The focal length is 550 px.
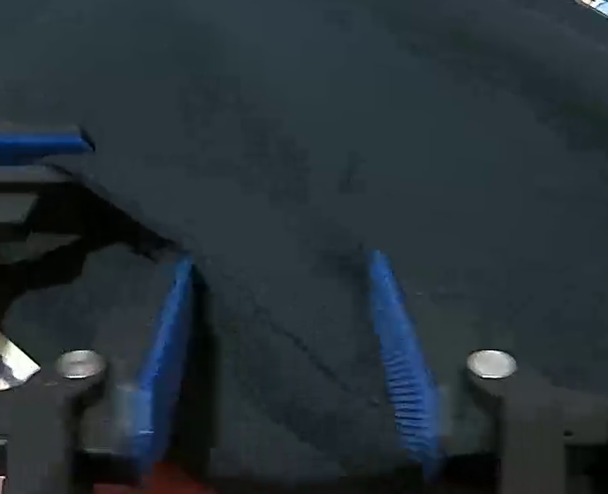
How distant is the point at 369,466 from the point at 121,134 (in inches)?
4.66

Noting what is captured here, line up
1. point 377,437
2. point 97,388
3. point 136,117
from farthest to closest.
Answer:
point 136,117 > point 377,437 > point 97,388

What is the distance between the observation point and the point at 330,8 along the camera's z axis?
0.174 meters

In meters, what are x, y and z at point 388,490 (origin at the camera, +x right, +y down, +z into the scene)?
(0.017, 0.049, 0.101)

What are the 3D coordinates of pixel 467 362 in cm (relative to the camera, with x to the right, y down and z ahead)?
(2.6, 1.9, 8.3)

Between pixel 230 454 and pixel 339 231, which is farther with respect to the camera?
pixel 339 231

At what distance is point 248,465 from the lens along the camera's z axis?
10.9 cm

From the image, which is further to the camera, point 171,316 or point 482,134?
point 482,134

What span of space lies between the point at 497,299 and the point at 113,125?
0.125 metres

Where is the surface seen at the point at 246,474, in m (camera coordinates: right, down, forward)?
(-0.011, 0.049, 0.109)

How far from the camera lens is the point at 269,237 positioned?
131 mm

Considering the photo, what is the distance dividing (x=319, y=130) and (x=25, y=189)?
0.266ft

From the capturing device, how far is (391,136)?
0.146 m

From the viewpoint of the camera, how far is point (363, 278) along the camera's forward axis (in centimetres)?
12.4

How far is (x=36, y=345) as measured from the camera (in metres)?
0.134

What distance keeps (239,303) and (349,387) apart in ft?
0.104

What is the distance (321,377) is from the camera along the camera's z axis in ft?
0.362

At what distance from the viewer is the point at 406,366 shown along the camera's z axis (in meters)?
0.088

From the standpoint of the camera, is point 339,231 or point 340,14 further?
point 340,14

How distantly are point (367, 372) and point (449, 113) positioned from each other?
0.081 metres

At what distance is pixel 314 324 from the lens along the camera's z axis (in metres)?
0.116

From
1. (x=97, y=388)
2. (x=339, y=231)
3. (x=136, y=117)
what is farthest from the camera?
(x=136, y=117)

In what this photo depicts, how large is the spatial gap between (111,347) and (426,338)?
0.051 meters
